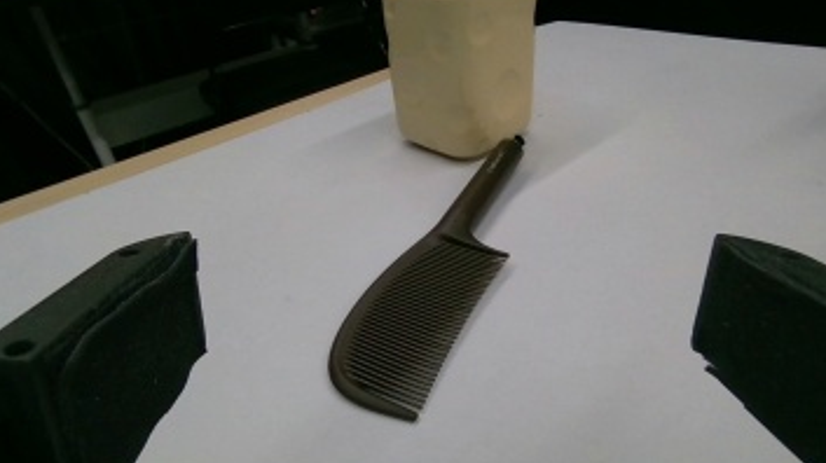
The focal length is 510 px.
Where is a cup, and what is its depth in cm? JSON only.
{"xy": [457, 12], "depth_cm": 29.7}
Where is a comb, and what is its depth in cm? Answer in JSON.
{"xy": [398, 330], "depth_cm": 21.6}
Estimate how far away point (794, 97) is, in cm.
40.3
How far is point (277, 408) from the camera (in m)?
0.193
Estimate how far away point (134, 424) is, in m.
0.073
